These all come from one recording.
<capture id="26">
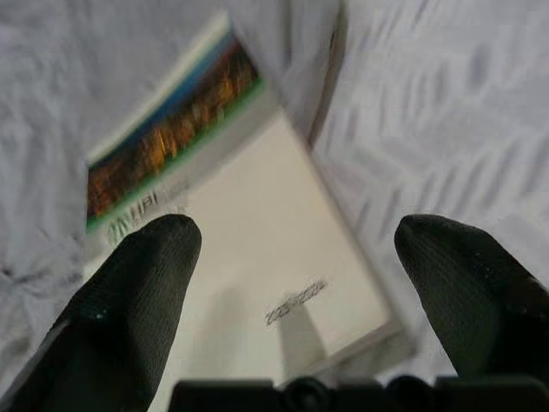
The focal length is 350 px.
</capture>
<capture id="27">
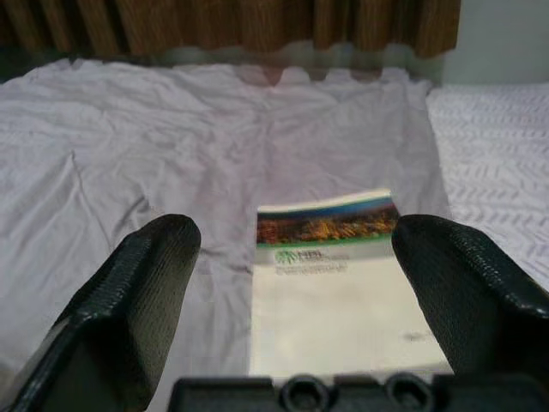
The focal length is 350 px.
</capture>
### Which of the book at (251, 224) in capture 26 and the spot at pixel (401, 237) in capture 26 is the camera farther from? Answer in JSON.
{"answer": "book at (251, 224) in capture 26"}

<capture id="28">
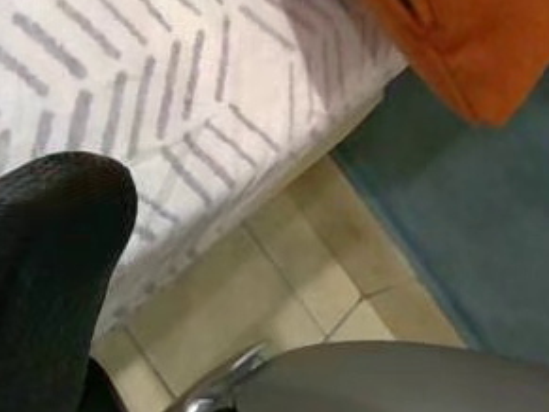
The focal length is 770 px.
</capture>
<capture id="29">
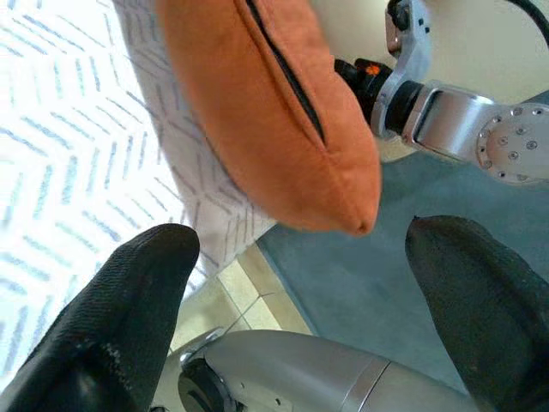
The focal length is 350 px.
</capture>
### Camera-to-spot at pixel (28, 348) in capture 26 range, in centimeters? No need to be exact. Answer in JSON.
{"answer_cm": 25}

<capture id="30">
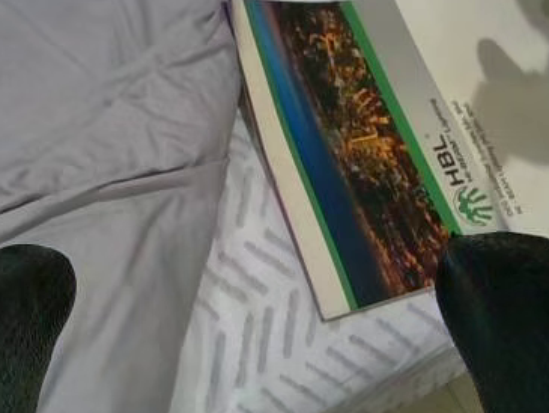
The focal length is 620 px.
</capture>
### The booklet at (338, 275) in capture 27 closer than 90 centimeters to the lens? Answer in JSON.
{"answer": true}

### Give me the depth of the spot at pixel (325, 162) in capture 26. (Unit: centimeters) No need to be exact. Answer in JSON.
{"answer_cm": 23}

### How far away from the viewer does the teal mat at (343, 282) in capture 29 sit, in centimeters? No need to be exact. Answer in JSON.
{"answer_cm": 80}

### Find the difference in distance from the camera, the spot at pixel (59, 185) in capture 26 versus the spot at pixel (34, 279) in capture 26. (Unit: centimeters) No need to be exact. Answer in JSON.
{"answer_cm": 6}

